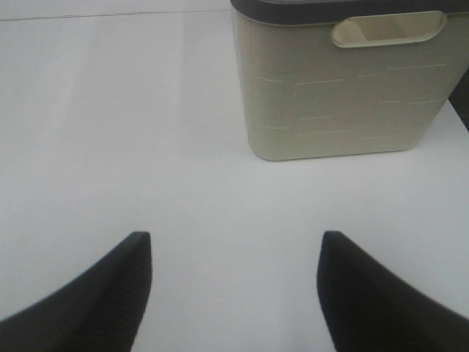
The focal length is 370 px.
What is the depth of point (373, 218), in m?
0.40
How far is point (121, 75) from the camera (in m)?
0.56
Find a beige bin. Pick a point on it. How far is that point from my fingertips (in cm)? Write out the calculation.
Where the fingertips would meet: pixel (235, 258), depth ≈ 12.0 cm
Beige bin: pixel (344, 96), depth ≈ 35.3 cm
Forward = object depth - fingertip depth = 35.3 - 12.0 = 23.3 cm
Right of the fingertips ≈ 10.5 cm
Down from the fingertips ≈ -9.5 cm
Distance = sqrt(forward^2 + right^2 + down^2) = sqrt(23.3^2 + 10.5^2 + (-9.5)^2) = 27.3 cm
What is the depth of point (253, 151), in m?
0.45
